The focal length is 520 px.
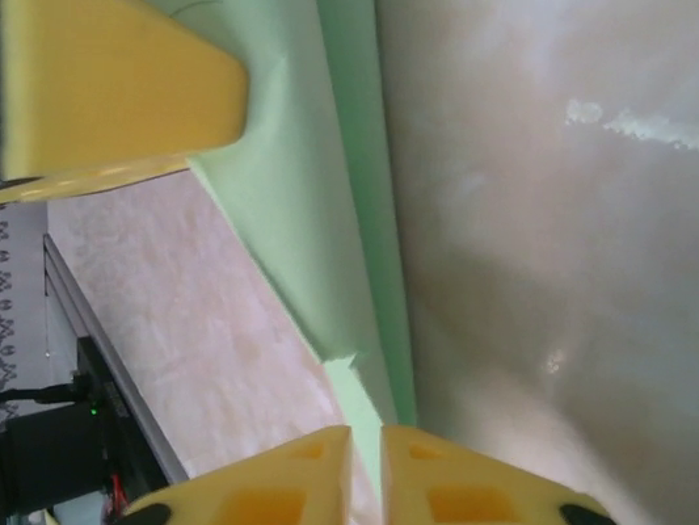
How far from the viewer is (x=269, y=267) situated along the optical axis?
0.09 m

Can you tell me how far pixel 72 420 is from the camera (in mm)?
341

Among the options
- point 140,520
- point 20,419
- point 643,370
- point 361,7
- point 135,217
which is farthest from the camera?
point 20,419

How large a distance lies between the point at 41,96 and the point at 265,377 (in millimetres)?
137

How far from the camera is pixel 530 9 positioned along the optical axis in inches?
3.73

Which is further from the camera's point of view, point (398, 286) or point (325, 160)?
point (398, 286)

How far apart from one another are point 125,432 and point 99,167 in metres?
0.29

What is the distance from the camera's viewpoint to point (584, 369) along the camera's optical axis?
93mm

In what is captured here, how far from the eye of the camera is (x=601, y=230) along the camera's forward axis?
8.8 cm

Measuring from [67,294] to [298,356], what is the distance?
405 mm

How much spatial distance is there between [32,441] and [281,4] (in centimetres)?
33.7

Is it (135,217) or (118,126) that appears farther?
(135,217)

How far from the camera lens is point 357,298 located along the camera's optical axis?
3.76 inches

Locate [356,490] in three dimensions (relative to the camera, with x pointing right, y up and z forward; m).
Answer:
(0.002, -0.068, 0.154)

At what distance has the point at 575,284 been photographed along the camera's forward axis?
0.09m

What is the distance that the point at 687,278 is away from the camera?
0.08 m

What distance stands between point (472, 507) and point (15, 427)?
342 millimetres

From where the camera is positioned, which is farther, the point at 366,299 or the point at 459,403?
the point at 459,403

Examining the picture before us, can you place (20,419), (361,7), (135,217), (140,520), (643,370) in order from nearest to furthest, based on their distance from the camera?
(140,520)
(643,370)
(361,7)
(135,217)
(20,419)

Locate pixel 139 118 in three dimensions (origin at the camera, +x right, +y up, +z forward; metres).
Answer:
(-0.032, 0.022, 0.079)

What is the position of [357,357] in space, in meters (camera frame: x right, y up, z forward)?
(0.002, -0.018, 0.096)

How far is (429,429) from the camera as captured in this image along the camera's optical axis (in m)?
0.13

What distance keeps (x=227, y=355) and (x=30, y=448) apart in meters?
0.20
